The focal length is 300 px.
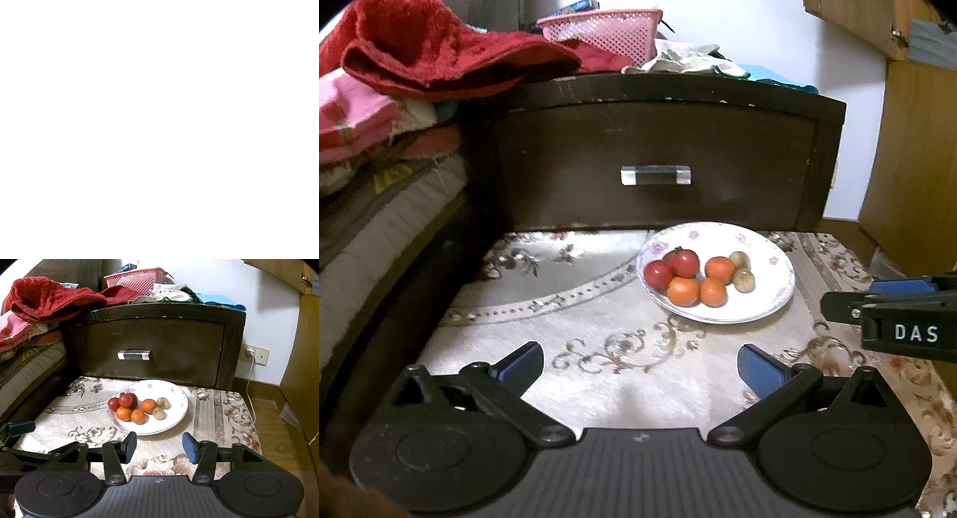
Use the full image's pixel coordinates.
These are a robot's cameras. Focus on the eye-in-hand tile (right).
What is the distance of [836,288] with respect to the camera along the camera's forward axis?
0.33 metres

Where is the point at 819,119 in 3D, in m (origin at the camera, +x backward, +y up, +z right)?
(-0.315, 0.218, 0.250)

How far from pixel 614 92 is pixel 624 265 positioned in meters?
0.22

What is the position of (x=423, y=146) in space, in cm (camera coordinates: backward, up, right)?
(-27.6, 16.6, -27.7)

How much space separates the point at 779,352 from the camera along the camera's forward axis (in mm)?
265

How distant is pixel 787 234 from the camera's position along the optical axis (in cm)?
41.7

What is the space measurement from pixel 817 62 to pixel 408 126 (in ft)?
2.99

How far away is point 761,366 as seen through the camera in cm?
11.7

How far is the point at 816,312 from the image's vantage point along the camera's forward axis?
299mm

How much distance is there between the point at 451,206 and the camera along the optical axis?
361 millimetres

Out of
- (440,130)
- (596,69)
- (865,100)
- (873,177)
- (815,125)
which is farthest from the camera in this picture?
(873,177)

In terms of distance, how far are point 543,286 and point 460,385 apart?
28.5 cm

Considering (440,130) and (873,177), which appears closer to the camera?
(440,130)

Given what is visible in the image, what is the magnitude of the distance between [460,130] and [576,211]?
0.22 meters

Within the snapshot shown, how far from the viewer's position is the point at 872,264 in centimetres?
74.5

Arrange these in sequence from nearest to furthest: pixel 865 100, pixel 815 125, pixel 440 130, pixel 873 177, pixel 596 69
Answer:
pixel 440 130, pixel 815 125, pixel 596 69, pixel 865 100, pixel 873 177

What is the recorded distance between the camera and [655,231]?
431 mm

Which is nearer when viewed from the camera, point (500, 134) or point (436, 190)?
point (436, 190)

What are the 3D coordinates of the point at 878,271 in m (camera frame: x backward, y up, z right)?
(-0.718, 0.014, 0.753)

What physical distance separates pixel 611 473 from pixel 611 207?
398 millimetres

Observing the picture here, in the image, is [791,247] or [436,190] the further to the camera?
[791,247]

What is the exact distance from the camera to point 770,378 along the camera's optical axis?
4.24 inches

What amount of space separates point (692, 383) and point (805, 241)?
30.5 centimetres
